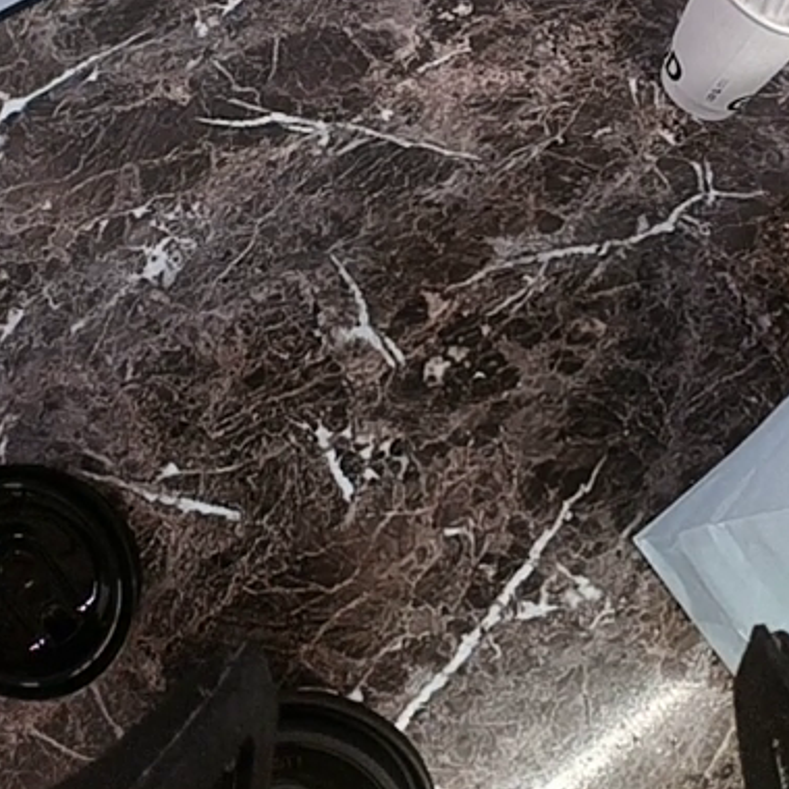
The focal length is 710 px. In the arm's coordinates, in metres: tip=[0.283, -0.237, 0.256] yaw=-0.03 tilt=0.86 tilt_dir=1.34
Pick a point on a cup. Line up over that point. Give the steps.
Cup: pixel (727, 50)
Where the gripper would land: (391, 626)
Offset right in the image: about 0.184 m
Offset up in the image: about 0.313 m
Image right, in the arm's axes = (cos(yaw), sin(yaw)) = (cos(-0.03), sin(-0.03)) = (1.000, -0.030)
Image up, in the arm's axes = (-sin(yaw), cos(yaw)) = (0.030, 1.000)
Move = offset right * image right + offset up * image up = 0.184 * (1.000, -0.030) + 0.313 * (0.030, 1.000) = (0.193, 0.307) m
New position = tip + move = (0.283, -0.237) + (0.193, 0.307) = (0.476, 0.070) m
Distance to move = sqrt(0.193^2 + 0.307^2) = 0.363 m
Already lined up (within 0.02 m)? 0.363 >= 0.02, so no
